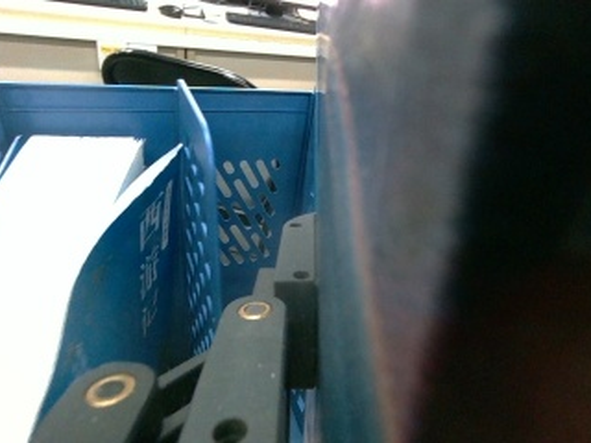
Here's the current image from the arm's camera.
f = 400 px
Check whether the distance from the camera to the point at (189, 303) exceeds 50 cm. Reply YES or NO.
NO
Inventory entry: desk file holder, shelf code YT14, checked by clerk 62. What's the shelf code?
The shelf code is YT14.
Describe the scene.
A gripper's dark grey jointed fingers reach in front of a blue plastic holder with slotted dividers, where something with white pages stands on the left. A large, dark, blurry surface fills the right side. Behind the holder are a rounded black object and a pale desk with cables and dark items on it.
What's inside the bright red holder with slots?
The holder is blue; it has a white-paged item inside.
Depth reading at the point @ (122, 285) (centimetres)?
around 18.1 cm
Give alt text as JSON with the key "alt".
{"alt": "Close view from a gripper of a plastic holder with dividers and a white-paged item inside"}
